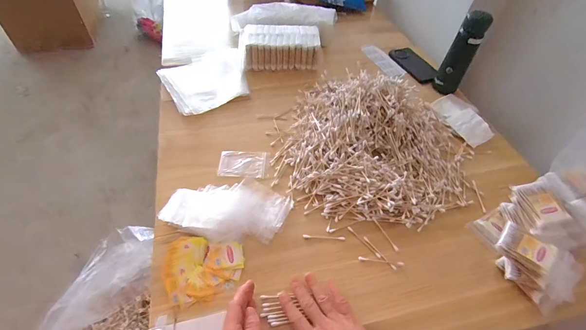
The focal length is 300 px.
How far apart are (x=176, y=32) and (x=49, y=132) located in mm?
953

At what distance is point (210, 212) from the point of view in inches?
19.31

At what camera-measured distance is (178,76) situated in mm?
724

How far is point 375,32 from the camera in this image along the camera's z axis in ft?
3.000

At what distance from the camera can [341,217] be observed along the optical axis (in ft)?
1.703

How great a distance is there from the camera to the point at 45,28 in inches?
61.73

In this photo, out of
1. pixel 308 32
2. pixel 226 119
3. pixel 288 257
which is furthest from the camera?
pixel 308 32

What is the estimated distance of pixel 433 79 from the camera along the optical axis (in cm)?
72.6

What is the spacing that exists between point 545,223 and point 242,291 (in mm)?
446

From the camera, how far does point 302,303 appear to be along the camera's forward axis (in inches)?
16.69

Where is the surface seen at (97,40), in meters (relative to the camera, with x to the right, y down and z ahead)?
(-1.110, -0.709, 1.701)

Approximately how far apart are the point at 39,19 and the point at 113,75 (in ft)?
1.471

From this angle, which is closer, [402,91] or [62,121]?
[402,91]

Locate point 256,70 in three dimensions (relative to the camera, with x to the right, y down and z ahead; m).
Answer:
(-0.094, -0.245, 0.776)

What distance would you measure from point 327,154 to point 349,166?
52 mm

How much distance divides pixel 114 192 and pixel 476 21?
1.213m

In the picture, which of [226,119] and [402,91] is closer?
[402,91]

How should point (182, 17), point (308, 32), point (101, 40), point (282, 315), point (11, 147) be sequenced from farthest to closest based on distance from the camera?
point (101, 40), point (11, 147), point (182, 17), point (308, 32), point (282, 315)

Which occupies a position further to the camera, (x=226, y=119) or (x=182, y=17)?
(x=182, y=17)

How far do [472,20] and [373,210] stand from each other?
1.446 feet

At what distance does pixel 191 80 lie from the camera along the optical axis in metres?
0.721

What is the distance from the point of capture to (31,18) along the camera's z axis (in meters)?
1.537

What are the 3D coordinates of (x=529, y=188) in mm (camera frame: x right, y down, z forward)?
(371, 36, 471)
